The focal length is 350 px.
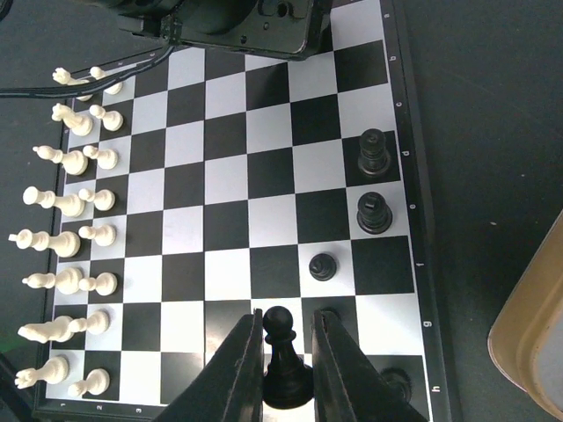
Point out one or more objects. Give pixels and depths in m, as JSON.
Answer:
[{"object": "black pawn", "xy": [283, 374], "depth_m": 0.094}, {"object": "chessboard", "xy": [227, 180], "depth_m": 0.231}]

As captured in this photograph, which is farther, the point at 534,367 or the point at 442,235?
the point at 442,235

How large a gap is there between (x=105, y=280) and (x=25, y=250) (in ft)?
0.376

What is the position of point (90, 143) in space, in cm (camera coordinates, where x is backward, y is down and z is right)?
(-27.6, -5.5, -15.2)

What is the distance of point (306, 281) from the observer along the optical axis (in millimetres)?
202

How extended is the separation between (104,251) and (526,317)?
25.7cm

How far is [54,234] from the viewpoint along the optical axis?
10.66 inches

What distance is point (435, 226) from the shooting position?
20.1 cm

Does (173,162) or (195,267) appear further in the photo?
(173,162)

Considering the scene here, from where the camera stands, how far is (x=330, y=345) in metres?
0.071

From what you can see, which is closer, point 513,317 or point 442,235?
point 513,317

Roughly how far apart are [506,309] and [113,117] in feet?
0.956

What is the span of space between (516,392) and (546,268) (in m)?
0.069

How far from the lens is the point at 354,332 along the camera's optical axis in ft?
0.620

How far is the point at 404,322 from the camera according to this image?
18.2cm

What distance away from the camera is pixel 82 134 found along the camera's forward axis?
27.7cm

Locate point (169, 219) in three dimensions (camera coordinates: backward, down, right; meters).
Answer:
(-0.239, 0.005, -0.075)

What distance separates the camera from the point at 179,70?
26.3cm
